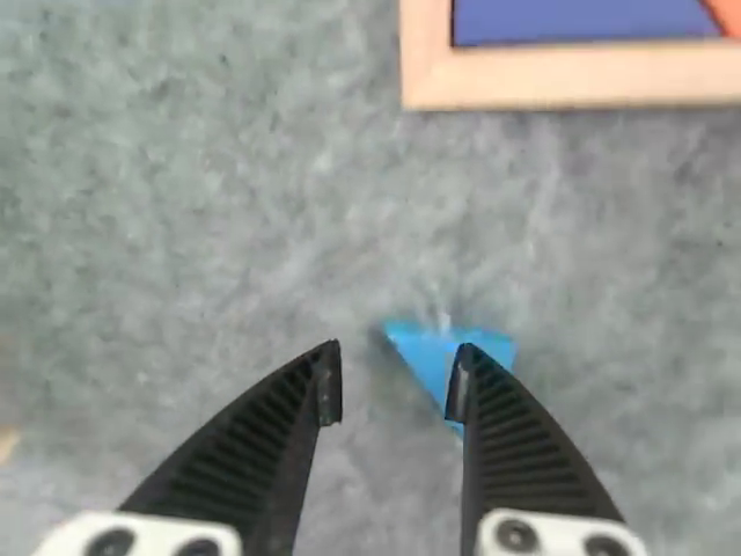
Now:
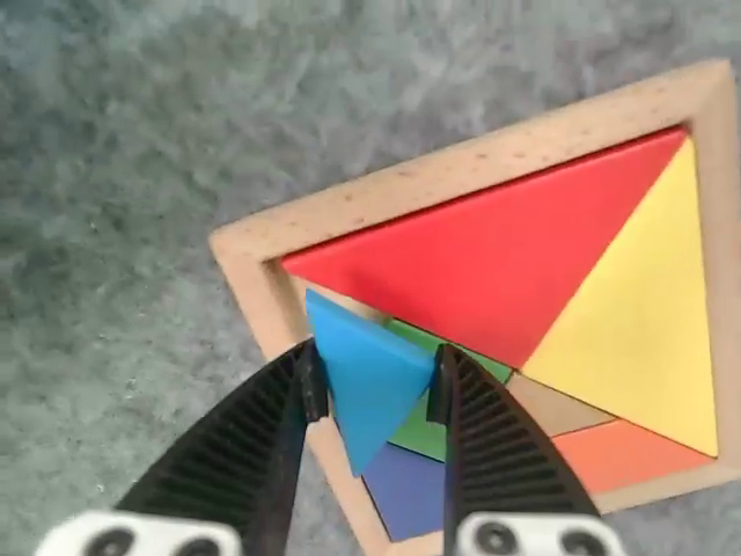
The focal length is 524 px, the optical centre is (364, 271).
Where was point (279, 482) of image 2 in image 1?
on the gripper
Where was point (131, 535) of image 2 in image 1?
on the gripper
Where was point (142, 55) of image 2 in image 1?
out of view
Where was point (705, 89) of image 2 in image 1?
out of view
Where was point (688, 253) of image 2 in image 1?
out of view
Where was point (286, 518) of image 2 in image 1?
on the gripper
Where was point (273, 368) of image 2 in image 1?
on the gripper
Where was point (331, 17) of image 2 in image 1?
out of view
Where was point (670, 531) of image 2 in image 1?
out of view
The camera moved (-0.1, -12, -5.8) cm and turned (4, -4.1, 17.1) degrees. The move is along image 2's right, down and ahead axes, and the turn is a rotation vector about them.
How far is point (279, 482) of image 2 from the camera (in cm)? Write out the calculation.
In image 1: it moves with the camera, so can't triangulate
Estimated depth ≈ 8.8 cm
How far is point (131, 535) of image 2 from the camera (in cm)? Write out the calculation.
In image 1: it moves with the camera, so can't triangulate
Estimated depth ≈ 7.2 cm
